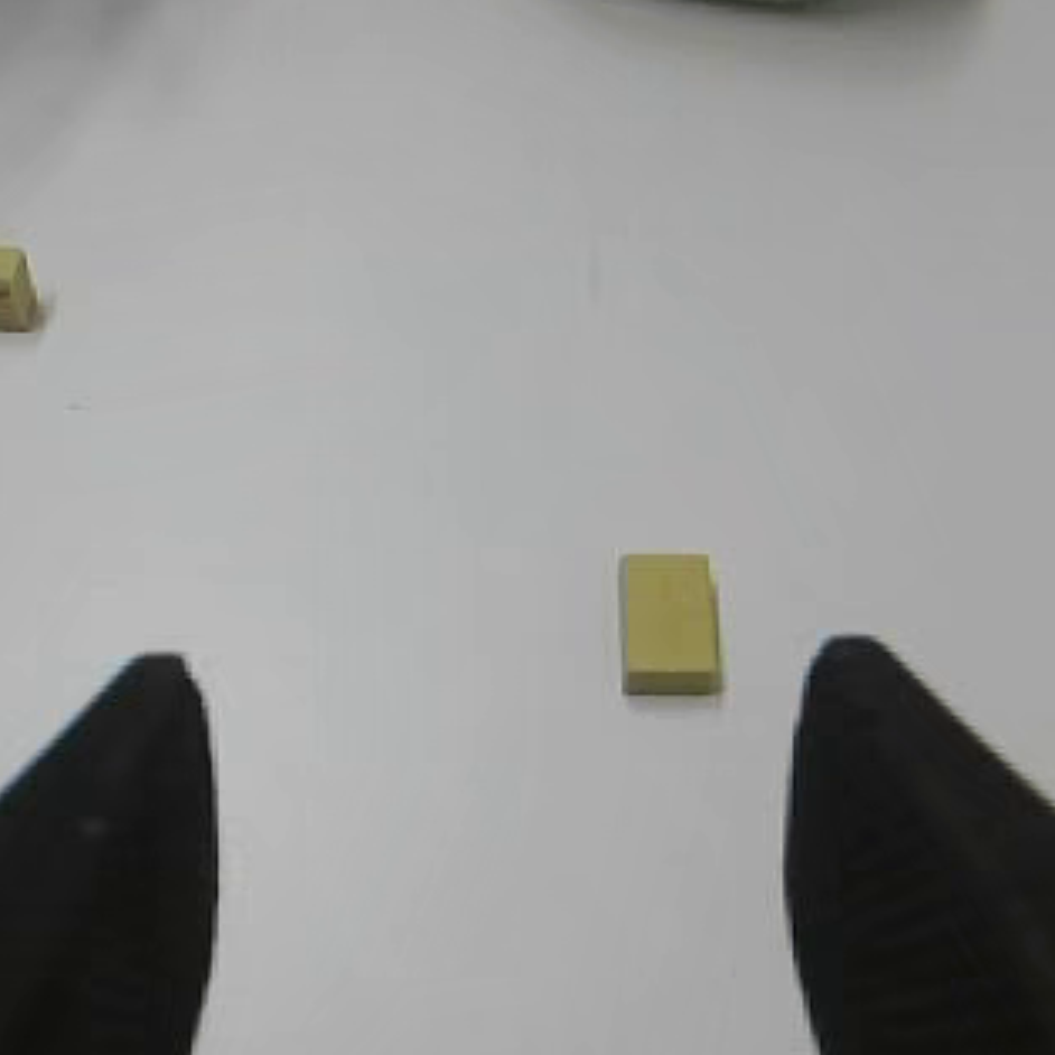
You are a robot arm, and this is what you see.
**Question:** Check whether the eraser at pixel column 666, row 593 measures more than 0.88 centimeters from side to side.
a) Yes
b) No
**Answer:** a

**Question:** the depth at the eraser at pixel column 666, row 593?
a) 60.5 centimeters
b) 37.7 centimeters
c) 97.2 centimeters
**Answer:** b

